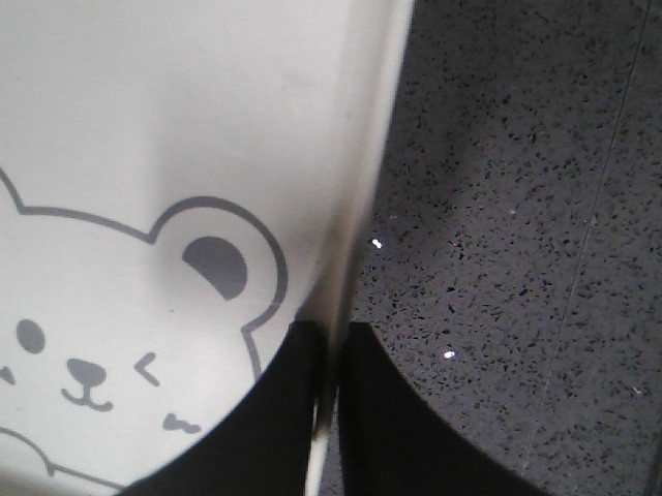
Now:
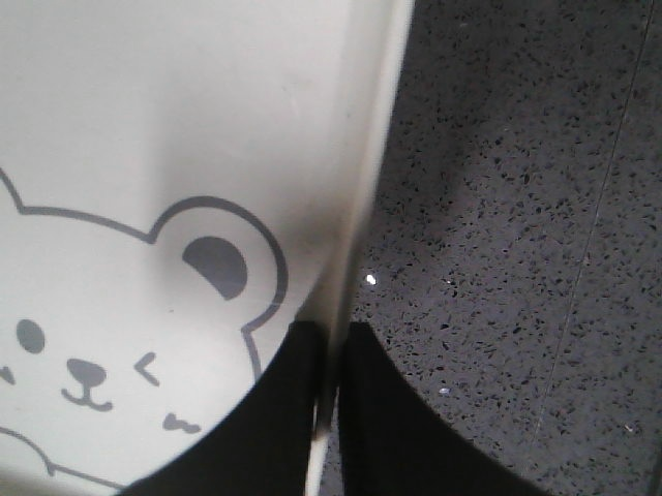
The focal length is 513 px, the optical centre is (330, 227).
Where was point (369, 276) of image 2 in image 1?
[375, 240]
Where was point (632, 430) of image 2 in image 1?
[640, 392]
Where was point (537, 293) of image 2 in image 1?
[544, 255]
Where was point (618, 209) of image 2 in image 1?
[626, 167]
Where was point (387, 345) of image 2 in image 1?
[393, 309]
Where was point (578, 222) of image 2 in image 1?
[586, 182]
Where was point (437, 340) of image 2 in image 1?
[443, 303]
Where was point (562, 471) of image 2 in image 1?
[569, 435]
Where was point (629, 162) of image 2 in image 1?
[637, 120]
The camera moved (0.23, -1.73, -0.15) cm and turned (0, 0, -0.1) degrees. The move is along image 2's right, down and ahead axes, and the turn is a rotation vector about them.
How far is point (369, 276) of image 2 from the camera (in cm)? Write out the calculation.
Same point in image 1: (375, 240)
Lens distortion: small
With the camera's turn undone = (375, 240) rotated by (0, 0, 0.1) degrees = (375, 240)
Shift in y = 240 - 276 = -36 px
Pixels from centre = 240 - 227 = 13 px
Depth = (focal length × move down - pixels from centre × move ahead) / shift = (513 × (-1.73) - 13 × (-0.15)) / (-36) = (-887.49 - (-1.95)) / (-36) = -885.54 / (-36) = 24.6 cm
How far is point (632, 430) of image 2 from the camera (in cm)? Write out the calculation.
Same point in image 1: (640, 392)
Lens distortion: small
With the camera's turn undone = (640, 392) rotated by (0, 0, 0.1) degrees = (640, 393)
Shift in y = 393 - 430 = -37 px
Pixels from centre = 393 - 227 = 166 px
Depth = (focal length × move down - pixels from centre × move ahead) / shift = (513 × (-1.73) - 166 × (-0.15)) / (-37) = (-887.49 - (-24.9)) / (-37) = -862.59 / (-37) = 23.3 cm
